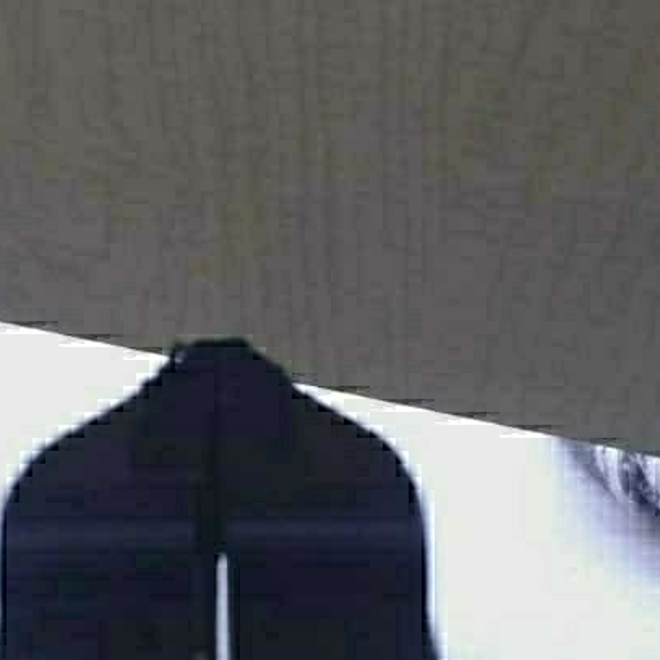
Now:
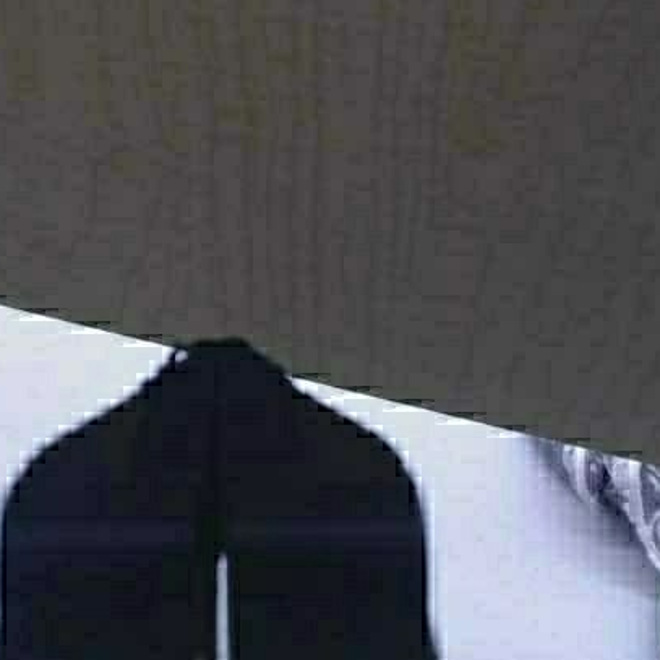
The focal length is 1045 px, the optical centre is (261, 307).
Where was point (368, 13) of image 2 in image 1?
[370, 26]
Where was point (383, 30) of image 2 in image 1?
[385, 41]
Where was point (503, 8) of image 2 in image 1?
[503, 16]
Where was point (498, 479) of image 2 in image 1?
[532, 480]
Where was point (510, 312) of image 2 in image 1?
[526, 316]
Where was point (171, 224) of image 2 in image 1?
[185, 241]
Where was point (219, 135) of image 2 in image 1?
[229, 151]
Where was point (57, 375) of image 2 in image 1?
[88, 390]
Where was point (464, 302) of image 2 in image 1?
[480, 308]
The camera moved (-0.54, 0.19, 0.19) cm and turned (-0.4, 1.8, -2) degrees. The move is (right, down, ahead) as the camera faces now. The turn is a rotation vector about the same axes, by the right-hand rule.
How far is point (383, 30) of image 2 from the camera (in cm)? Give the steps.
In image 1: (385, 41)
Lens distortion: small
Corrected for the turn = (385, 41) rotated by (0.4, -1.8, 2) degrees = (361, 38)
Parallax in x = 361 - 383 = -22 px
Pixels from centre = 361 - 261 = 100 px
Depth = (focal length × move right - pixels from centre × move ahead) / parallax = (1045 × (-0.54) - 100 × 0.19) / (-22) = (-564.3 - 19) / (-22) = -583.3 / (-22) = 26.5 cm
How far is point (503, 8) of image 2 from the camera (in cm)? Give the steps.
In image 1: (503, 16)
Lens distortion: small
Corrected for the turn = (503, 16) rotated by (0.4, -1.8, 2) degrees = (479, 18)
Parallax in x = 479 - 503 = -24 px
Pixels from centre = 479 - 261 = 218 px
Depth = (focal length × move right - pixels from centre × move ahead) / parallax = (1045 × (-0.54) - 218 × 0.19) / (-24) = (-564.3 - 41.42) / (-24) = -605.72 / (-24) = 25.2 cm
